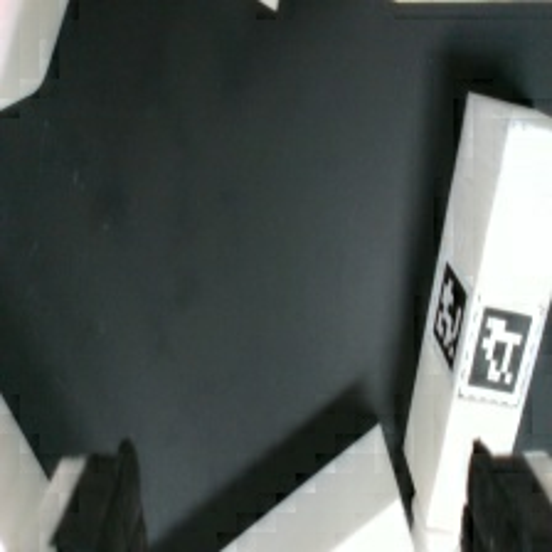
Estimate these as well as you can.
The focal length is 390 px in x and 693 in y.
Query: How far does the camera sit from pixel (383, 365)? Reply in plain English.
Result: Pixel (383, 365) sits 188 mm from the camera.
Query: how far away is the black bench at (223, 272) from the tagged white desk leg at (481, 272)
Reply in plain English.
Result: Straight-line distance, the tagged white desk leg at (481, 272) to the black bench at (223, 272): 105 mm.
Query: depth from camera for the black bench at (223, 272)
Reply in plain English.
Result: The distance between the camera and the black bench at (223, 272) comes out to 174 mm.
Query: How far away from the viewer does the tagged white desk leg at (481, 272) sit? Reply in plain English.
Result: From the lens, the tagged white desk leg at (481, 272) is about 146 mm away.
